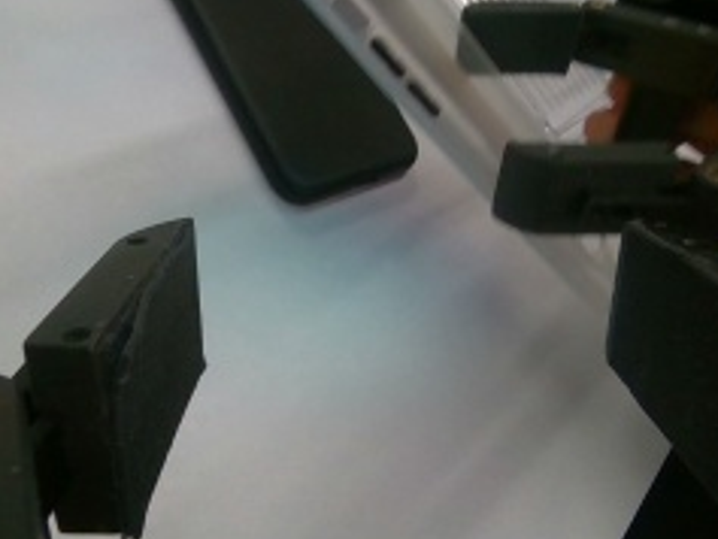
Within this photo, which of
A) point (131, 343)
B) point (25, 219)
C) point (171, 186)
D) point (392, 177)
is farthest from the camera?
point (392, 177)

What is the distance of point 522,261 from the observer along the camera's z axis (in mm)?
314

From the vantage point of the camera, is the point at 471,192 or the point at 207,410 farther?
the point at 471,192

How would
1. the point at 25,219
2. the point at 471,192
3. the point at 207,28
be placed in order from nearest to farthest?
the point at 25,219 < the point at 207,28 < the point at 471,192

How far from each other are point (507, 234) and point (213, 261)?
0.15 metres

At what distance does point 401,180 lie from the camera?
11.36 inches

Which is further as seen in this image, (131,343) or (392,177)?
(392,177)

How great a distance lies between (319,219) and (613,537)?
18.1 centimetres

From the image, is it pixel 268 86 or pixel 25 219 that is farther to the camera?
pixel 268 86

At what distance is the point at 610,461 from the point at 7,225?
0.26 m

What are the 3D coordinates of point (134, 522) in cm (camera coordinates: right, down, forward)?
(-2.4, 2.7, 7.1)

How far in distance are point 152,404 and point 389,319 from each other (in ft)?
0.60

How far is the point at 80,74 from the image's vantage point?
222 millimetres

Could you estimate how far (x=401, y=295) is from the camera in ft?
0.87

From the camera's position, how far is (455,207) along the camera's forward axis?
11.86 inches

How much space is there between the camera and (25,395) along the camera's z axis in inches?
2.65

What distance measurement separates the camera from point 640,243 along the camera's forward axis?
0.322ft

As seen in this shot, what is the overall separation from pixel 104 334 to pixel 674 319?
0.07m

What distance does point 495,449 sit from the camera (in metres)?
0.26

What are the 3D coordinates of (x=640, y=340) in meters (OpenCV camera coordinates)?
(0.042, 0.011, 0.099)

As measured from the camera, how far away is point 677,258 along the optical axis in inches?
3.55

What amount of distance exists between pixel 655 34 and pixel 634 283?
140 mm

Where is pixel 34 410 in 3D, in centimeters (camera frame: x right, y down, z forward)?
(-3.3, 1.4, 6.5)
